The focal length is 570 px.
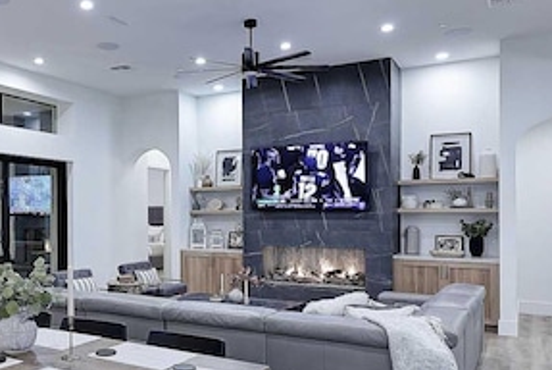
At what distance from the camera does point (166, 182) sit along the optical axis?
12.0 metres

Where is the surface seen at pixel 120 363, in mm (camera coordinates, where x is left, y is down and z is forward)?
(755, 866, 2635)

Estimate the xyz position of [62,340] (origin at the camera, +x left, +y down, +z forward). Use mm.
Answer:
(1207, 881, 3021)

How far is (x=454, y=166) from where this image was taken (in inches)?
348

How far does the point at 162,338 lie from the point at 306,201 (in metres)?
5.72

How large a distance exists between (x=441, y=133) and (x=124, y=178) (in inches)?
198

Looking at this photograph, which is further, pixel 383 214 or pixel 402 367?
pixel 383 214

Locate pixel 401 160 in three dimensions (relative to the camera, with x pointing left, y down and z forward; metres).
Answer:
(-1.74, -0.33, 9.16)

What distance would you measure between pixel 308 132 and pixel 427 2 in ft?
9.63

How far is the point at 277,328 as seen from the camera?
13.1ft

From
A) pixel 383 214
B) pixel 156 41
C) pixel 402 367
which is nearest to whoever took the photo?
pixel 402 367

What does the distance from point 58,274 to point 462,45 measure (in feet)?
19.8

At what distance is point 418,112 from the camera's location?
9.17 meters

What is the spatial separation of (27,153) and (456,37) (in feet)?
19.2

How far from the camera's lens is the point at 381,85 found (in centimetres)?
857

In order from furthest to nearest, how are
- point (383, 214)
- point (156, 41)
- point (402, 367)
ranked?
point (383, 214), point (156, 41), point (402, 367)

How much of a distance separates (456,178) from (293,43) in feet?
9.55

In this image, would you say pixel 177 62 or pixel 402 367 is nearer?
pixel 402 367

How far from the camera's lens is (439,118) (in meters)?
9.05

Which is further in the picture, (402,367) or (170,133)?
(170,133)

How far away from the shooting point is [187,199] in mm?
9759

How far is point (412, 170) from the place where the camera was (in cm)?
903

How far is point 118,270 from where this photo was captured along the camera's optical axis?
871 centimetres
